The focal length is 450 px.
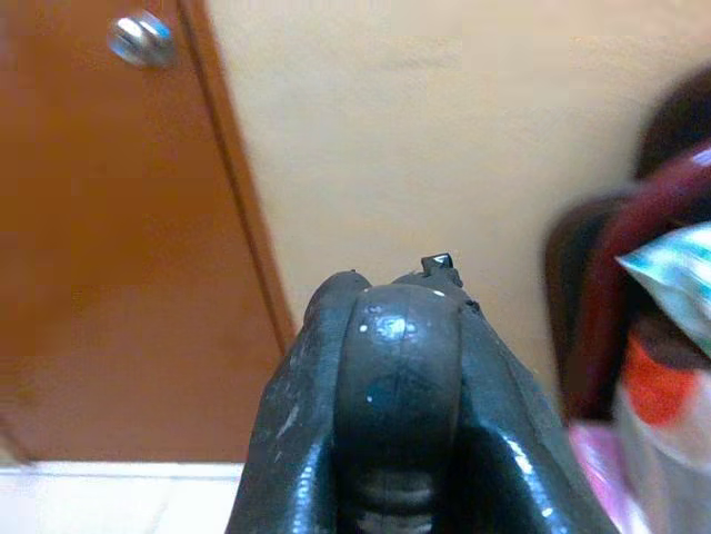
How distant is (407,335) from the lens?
0.201ft

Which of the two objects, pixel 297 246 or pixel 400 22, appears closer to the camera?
pixel 400 22

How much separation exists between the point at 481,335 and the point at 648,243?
0.52m

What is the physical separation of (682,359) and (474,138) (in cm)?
34.3

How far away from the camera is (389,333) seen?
0.202 ft

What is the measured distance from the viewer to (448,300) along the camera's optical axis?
70 mm

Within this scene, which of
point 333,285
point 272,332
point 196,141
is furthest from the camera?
point 272,332

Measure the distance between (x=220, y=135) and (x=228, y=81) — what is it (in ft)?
0.25

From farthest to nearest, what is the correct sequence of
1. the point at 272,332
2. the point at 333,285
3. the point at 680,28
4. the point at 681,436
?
the point at 272,332
the point at 680,28
the point at 681,436
the point at 333,285

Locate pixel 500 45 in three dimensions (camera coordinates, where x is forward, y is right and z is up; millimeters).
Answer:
(543, 169, 253)

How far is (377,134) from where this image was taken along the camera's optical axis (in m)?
0.62

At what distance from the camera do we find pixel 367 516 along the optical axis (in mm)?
60

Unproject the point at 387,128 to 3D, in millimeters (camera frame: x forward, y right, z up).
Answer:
(614, 39, 175)

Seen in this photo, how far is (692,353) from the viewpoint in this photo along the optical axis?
0.45 m

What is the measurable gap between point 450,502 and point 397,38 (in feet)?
1.90

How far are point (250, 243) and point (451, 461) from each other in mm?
718

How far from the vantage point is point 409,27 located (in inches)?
21.51

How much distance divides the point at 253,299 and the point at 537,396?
77.4 cm

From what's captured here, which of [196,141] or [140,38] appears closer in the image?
[140,38]

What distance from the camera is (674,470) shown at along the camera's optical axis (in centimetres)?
46.0

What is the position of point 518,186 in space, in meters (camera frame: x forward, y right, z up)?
(0.628, 0.220, 0.099)

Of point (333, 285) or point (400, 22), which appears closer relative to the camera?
point (333, 285)

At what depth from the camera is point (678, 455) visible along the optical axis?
0.46 metres
